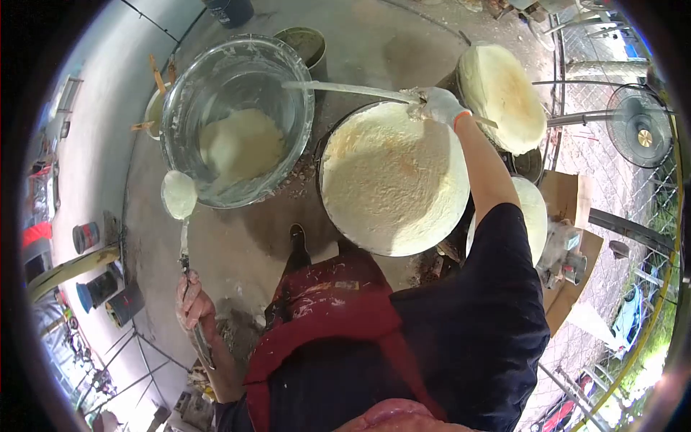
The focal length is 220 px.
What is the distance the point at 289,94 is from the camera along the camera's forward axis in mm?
626

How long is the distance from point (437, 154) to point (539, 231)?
0.480 meters

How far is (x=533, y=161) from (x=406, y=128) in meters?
1.099

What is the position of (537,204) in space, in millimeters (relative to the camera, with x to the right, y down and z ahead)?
(592, -87, 566)

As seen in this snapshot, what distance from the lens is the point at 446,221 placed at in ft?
1.836

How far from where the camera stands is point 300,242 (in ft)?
3.878

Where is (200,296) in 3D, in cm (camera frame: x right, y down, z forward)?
(-23.5, 9.8, 25.3)

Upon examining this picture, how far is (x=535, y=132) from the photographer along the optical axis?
0.544 m

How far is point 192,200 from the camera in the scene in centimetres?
29.1

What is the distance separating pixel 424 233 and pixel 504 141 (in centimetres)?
38.3

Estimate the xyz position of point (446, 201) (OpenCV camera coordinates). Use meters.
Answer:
(0.223, -0.074, 0.543)

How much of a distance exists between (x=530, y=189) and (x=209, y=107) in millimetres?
1148

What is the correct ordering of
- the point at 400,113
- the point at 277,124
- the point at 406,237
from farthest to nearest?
the point at 277,124 > the point at 406,237 > the point at 400,113

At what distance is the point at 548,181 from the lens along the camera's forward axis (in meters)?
1.346

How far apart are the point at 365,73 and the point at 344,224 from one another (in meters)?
1.067

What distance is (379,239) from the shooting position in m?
0.542

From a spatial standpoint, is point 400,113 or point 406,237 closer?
point 400,113

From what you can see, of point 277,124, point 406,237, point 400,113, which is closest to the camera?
point 400,113

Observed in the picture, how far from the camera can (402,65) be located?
1039 mm

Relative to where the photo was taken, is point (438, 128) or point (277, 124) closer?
point (438, 128)

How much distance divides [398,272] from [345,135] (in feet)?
3.848

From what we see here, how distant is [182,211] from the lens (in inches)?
11.33
